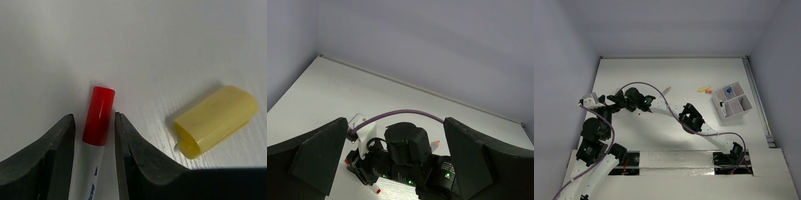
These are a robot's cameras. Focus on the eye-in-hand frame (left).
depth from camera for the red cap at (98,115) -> ~14.4 centimetres.
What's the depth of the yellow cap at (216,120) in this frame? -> ~14.3 centimetres.
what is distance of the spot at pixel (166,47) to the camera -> ~15.7 centimetres.
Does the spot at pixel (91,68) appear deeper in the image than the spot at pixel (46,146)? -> Yes.
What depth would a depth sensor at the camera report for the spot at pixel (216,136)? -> ~14.2 centimetres.
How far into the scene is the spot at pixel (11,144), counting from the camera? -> ~14.5 centimetres.
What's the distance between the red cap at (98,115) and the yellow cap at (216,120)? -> ~5.9 centimetres.
